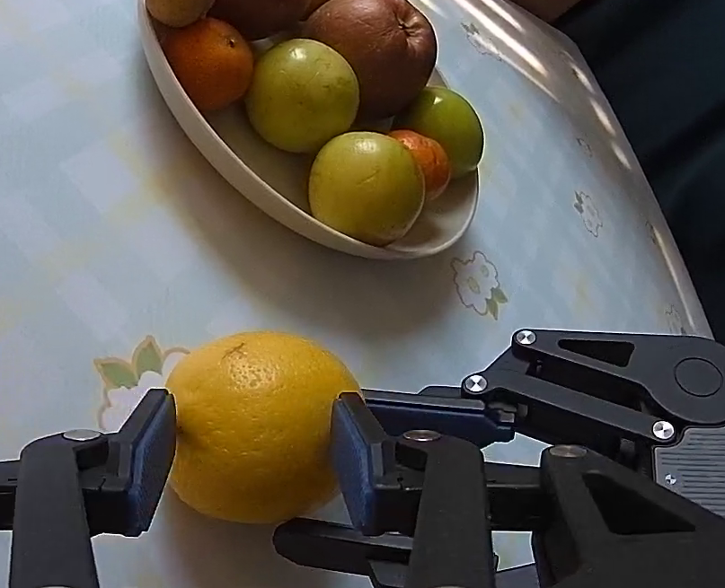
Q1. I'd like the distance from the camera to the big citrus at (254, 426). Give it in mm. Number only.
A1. 138

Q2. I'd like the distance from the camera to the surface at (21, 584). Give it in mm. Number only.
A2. 59

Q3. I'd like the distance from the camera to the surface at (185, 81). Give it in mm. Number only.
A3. 221

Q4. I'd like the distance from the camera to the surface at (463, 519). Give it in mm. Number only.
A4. 80

